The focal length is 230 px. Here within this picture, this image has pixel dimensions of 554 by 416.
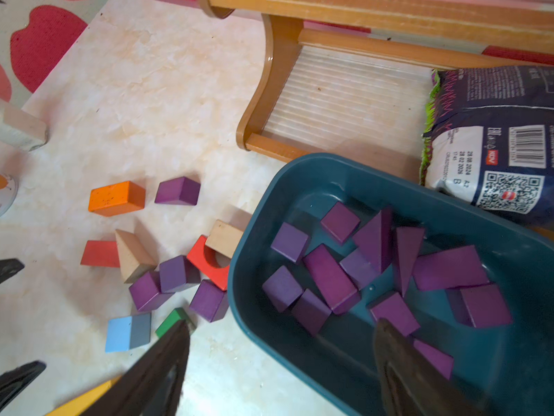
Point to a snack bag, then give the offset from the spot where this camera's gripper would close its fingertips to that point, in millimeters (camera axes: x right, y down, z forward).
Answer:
[520, 144], offset (184, -92, 77)

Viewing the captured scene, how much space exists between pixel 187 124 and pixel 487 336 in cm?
41.5

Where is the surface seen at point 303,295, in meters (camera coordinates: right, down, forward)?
(0.027, 0.080, 0.233)

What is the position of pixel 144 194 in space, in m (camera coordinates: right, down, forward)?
(-0.185, -0.019, 0.327)

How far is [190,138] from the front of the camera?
1.114 ft

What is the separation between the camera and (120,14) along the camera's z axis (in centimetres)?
46.5

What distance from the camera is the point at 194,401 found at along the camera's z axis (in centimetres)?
24.3

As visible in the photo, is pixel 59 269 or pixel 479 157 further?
pixel 59 269

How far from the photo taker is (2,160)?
1.339 feet

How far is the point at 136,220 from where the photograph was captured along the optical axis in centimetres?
31.9

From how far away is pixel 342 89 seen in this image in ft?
1.014

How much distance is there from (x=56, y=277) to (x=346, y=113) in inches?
17.20

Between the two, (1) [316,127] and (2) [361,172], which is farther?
(1) [316,127]

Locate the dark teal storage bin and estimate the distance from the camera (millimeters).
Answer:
(243, 288), 218 millimeters

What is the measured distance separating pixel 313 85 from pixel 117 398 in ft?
1.127

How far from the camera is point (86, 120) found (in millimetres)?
395

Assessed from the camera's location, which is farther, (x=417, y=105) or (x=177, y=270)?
(x=417, y=105)

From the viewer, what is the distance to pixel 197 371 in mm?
250

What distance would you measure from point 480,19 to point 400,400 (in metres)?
0.171
